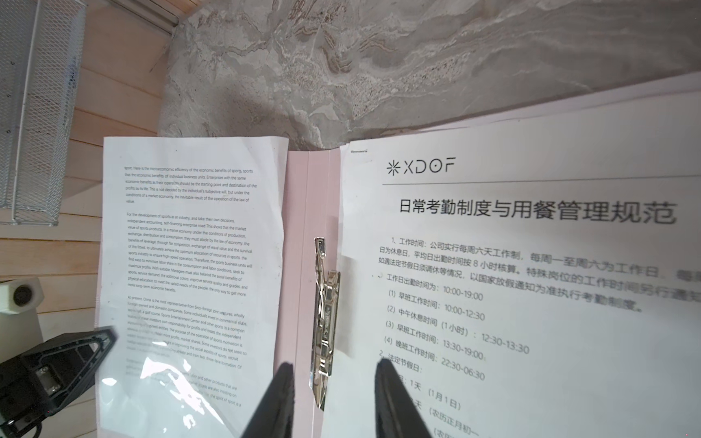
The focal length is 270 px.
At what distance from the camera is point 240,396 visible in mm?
244

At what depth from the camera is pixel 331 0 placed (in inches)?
9.99

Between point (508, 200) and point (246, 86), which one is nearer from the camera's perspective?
point (508, 200)

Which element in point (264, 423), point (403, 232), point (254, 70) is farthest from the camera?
point (254, 70)

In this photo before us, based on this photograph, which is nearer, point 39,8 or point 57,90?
point 39,8

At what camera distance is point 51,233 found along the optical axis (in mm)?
477

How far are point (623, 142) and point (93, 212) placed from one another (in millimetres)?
761

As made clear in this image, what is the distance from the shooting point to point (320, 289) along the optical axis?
0.22 m

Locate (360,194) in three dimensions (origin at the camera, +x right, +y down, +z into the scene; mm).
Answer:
(6, -18, 213)

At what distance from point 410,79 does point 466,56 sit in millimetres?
37

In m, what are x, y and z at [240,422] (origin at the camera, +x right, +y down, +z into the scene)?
(-0.102, 0.176, 0.242)

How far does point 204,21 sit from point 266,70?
0.746 ft

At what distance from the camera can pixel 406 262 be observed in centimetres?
18.6

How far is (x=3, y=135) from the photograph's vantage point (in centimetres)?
39.0

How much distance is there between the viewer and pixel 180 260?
257 mm

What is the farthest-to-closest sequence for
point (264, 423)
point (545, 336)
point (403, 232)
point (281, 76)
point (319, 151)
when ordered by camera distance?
point (281, 76) > point (319, 151) > point (403, 232) > point (545, 336) > point (264, 423)

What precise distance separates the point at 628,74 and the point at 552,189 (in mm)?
54

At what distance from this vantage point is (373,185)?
0.682ft

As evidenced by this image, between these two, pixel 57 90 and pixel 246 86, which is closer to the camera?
pixel 246 86

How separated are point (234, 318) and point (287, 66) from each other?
245 mm

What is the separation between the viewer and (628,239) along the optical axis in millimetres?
129

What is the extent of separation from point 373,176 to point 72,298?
0.70 metres

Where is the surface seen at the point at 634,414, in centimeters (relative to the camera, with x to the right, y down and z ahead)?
(11.6, 7.5, 12.2)
